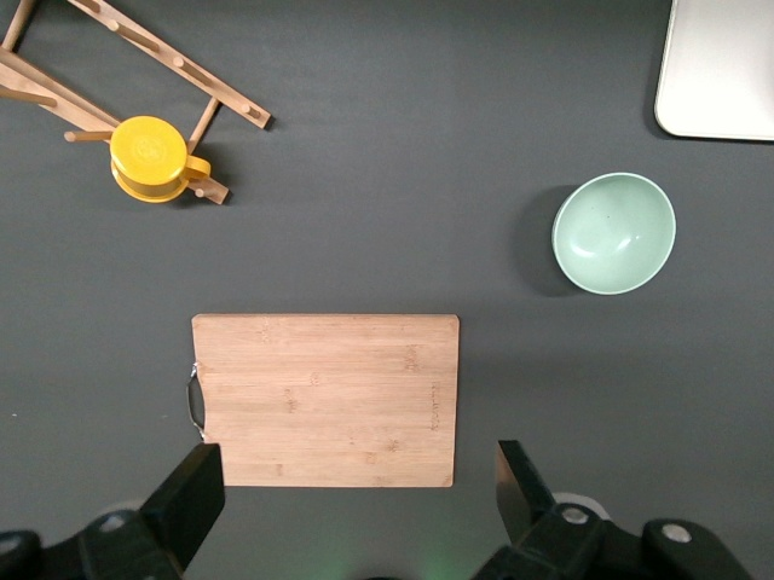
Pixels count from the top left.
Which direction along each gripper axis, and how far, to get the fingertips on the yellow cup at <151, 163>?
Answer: 220 mm to the left, 163 mm up, 298 mm forward
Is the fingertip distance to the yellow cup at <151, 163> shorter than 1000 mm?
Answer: yes
